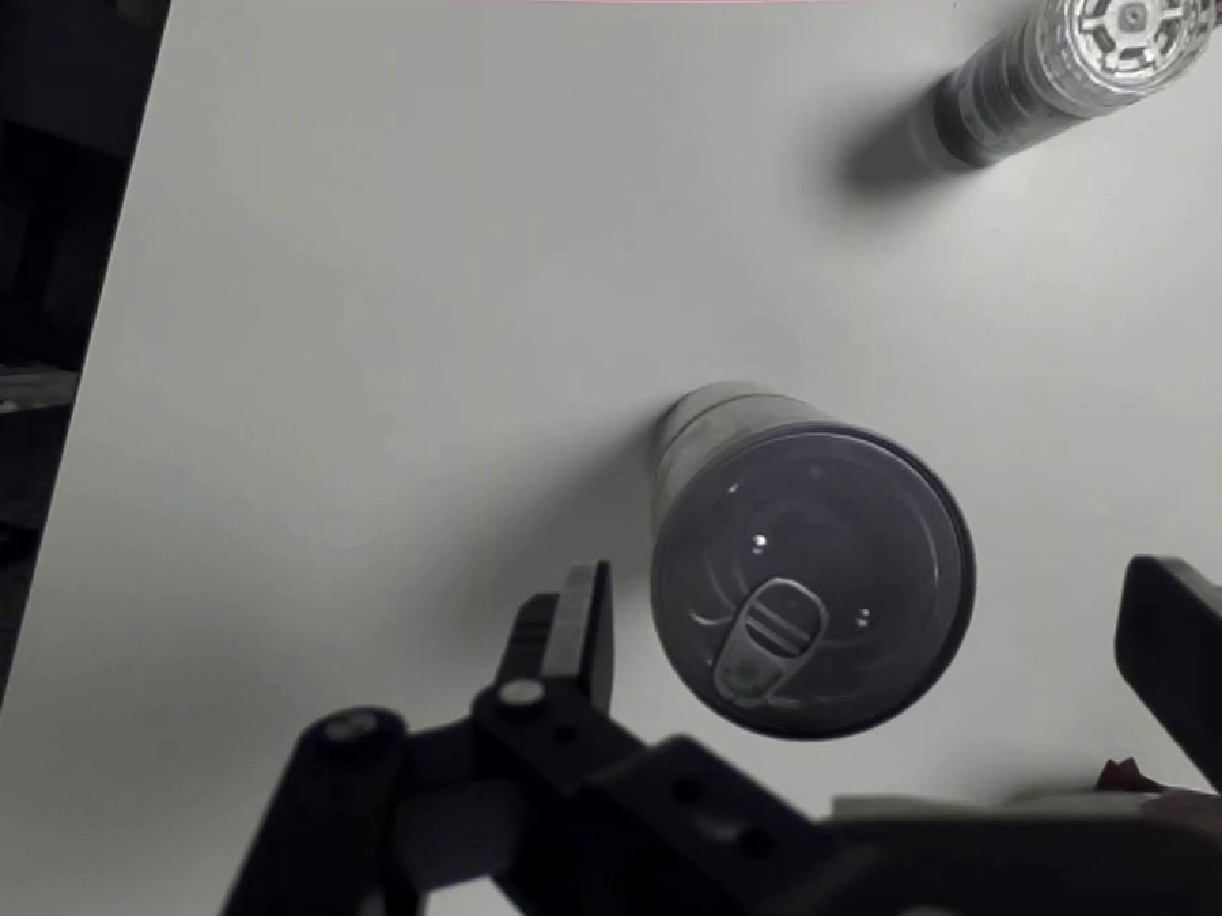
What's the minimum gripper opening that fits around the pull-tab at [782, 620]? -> 0.7 inches
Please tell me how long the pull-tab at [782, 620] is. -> 1.2 inches
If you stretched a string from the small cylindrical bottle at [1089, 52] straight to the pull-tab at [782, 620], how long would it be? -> 7.8 inches
